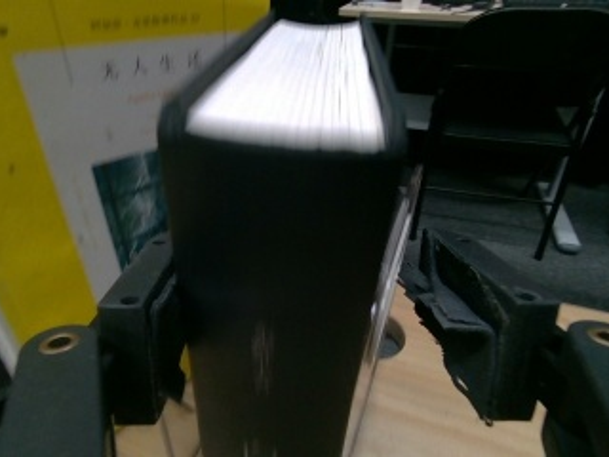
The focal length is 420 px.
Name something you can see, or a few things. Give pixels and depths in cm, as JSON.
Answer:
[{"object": "black book", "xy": [280, 265], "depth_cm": 6.5}]

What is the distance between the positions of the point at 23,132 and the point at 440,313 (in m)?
0.161

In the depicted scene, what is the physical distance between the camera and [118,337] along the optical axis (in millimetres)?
67

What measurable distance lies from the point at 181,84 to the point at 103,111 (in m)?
0.036

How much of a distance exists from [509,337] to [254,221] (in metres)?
0.047

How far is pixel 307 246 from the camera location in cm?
6.3

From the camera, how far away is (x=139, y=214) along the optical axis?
20.2 cm

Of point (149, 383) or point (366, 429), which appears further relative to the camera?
point (366, 429)

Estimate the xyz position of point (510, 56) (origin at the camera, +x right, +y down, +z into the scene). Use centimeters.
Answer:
(59.1, -49.7, 123.2)

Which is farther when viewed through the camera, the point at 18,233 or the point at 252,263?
the point at 18,233

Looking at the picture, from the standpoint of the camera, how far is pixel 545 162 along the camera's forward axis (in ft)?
5.901

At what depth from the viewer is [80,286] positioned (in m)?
0.194

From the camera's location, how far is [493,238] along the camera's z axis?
1.595 meters

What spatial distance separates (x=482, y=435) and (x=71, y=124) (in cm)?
27.3

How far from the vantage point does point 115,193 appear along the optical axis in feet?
0.617

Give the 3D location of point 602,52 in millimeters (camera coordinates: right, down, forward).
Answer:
(813, -483, 1192)

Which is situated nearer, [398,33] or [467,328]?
[467,328]

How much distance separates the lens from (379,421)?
0.253 meters
